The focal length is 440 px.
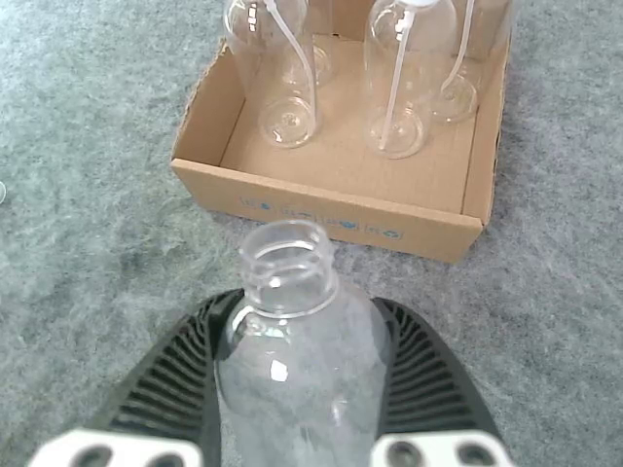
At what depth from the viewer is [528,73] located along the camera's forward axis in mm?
302

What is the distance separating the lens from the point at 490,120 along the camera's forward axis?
0.245 metres

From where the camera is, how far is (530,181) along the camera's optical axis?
269 mm

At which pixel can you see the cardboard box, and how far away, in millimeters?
(332,207), 220 millimeters

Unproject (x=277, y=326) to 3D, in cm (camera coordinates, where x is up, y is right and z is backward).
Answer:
(-2.4, -1.1, -11.4)

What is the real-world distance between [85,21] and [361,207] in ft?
0.980

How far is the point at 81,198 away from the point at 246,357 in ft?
0.741

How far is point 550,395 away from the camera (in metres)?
0.221

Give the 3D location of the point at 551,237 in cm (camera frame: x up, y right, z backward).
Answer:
(-0.2, 13.3, -25.3)

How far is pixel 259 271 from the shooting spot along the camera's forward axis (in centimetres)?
11.3

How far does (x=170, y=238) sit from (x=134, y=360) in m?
0.073

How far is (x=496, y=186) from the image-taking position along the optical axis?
270mm

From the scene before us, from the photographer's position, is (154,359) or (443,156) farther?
(443,156)

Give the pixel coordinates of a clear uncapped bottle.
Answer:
(297, 350)

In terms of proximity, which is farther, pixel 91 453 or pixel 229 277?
pixel 229 277

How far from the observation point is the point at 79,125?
310 mm

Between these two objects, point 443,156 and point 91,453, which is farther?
point 443,156

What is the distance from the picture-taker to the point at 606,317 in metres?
0.234

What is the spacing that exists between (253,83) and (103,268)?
145 millimetres
